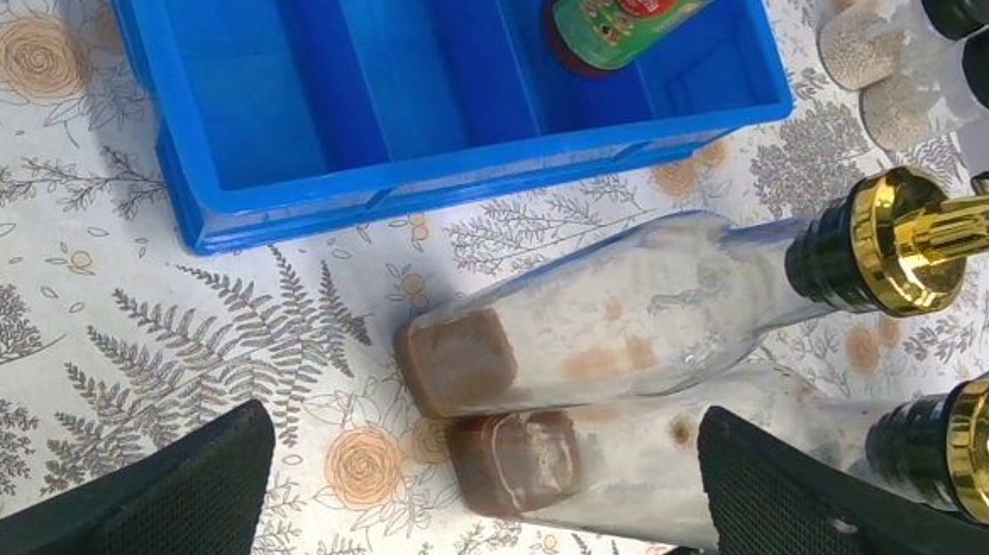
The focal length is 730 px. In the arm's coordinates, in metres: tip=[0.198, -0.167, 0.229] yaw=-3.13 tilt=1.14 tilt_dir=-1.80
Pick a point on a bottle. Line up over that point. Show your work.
Bottle: pixel (640, 315)
Going straight down, the gripper lands at: (268, 449)
Gap right in the image ≈ 0.072 m
Gap up in the image ≈ 0.036 m
Image right, in the arm's axes = (cos(yaw), sin(yaw)) = (cos(-3.13), sin(-3.13)) = (-1.000, -0.012)
Image up, in the arm's axes = (-sin(yaw), cos(yaw)) = (0.012, -1.000)
Move = gap right · image right + gap up · image up = 0.072 · (-1.000, -0.012) + 0.036 · (0.012, -1.000) = (-0.072, -0.037) m
New position = tip + move = (0.198, -0.167) + (-0.072, -0.037) = (0.126, -0.204) m
Length of the move = √((-0.072)² + (-0.037)²) = 0.081 m
Lined up before moving (within 0.02 m)? 0.081 ≥ 0.02, so no
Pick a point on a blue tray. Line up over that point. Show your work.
Blue tray: pixel (358, 83)
Going straight down, the gripper lands at: (268, 449)
Gap right in the image ≈ 0.017 m
Gap up in the image ≈ 0.163 m
Image right, in the arm's axes = (cos(yaw), sin(yaw)) = (cos(-3.13), sin(-3.13)) = (-1.000, -0.012)
Image up, in the arm's axes = (-sin(yaw), cos(yaw)) = (0.012, -1.000)
Move = gap right · image right + gap up · image up = 0.017 · (-1.000, -0.012) + 0.163 · (0.012, -1.000) = (-0.015, -0.163) m
New position = tip + move = (0.198, -0.167) + (-0.015, -0.163) = (0.183, -0.330) m
Length of the move = √((-0.015)² + (-0.163)²) = 0.164 m
Lined up before moving (within 0.02 m)? 0.164 ≥ 0.02, so no
